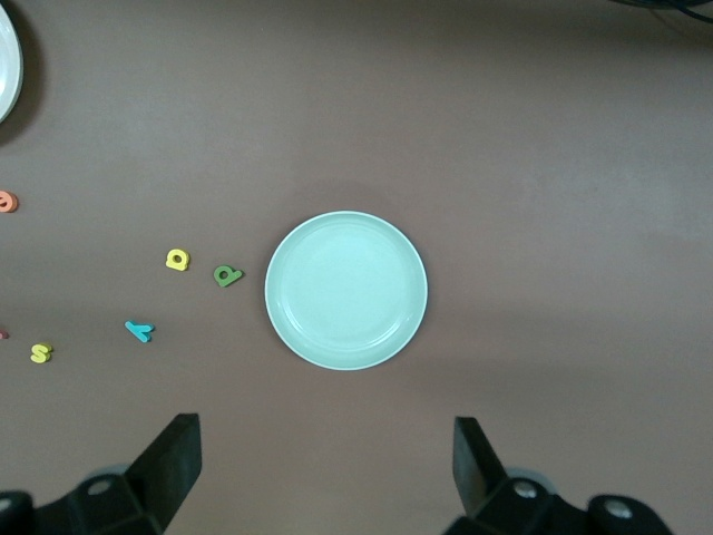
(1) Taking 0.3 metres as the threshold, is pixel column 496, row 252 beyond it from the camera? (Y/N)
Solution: Y
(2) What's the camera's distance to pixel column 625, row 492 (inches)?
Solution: around 23.6 inches
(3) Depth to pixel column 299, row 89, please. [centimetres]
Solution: around 51.8 centimetres
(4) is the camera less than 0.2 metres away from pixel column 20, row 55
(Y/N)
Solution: N
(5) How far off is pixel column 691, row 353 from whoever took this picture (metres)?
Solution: around 0.574 metres
